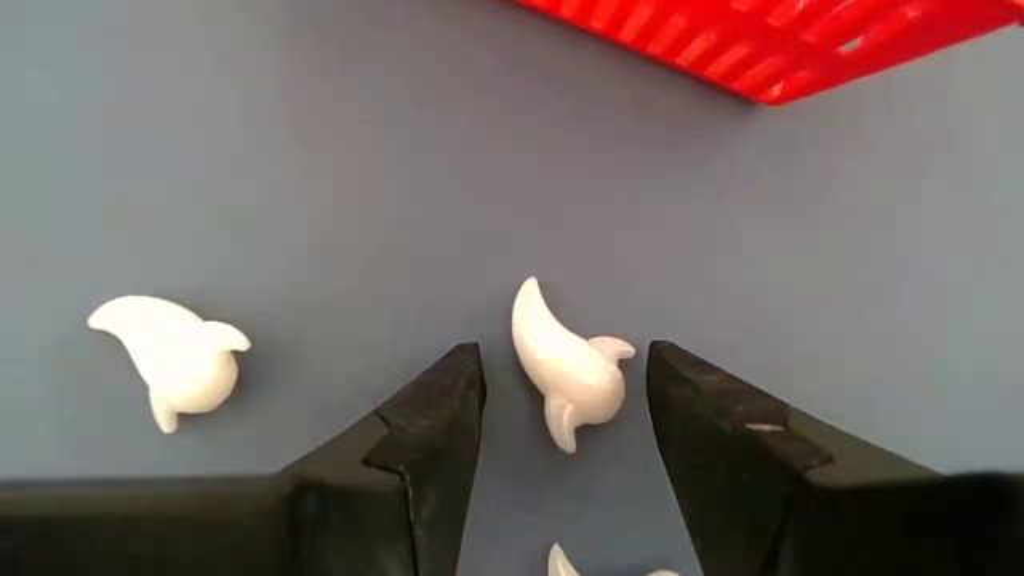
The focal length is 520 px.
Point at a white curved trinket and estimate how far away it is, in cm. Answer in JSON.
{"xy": [180, 344], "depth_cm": 9.2}
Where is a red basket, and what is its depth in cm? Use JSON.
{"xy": [776, 48], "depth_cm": 9.9}
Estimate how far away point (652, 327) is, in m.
0.110
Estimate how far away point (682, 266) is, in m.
0.113
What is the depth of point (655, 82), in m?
0.116
